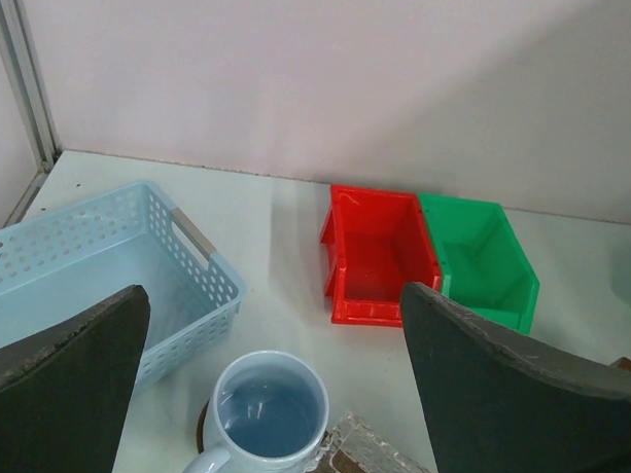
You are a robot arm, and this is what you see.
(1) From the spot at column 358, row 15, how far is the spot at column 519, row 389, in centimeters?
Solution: 55.5 cm
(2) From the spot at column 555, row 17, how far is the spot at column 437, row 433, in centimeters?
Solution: 60.6 cm
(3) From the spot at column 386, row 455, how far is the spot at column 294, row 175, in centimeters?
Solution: 46.4 cm
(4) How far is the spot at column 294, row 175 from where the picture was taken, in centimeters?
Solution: 71.4 cm
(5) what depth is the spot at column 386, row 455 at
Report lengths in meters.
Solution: 0.346 m
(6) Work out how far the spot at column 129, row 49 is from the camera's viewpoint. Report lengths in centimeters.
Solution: 56.1 cm
